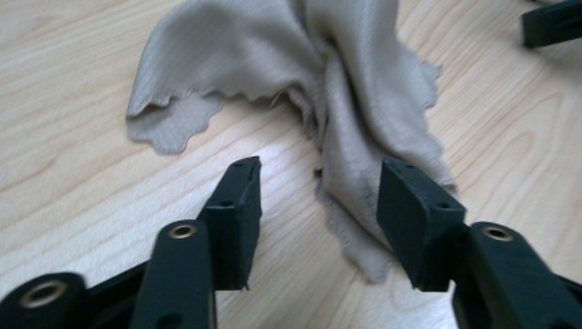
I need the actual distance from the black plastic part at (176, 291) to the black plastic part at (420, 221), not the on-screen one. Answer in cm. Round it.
6cm.
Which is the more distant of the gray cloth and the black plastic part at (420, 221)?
The gray cloth.
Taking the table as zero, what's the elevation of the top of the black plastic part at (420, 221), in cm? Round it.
4cm.
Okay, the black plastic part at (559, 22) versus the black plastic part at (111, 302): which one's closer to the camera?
The black plastic part at (111, 302).
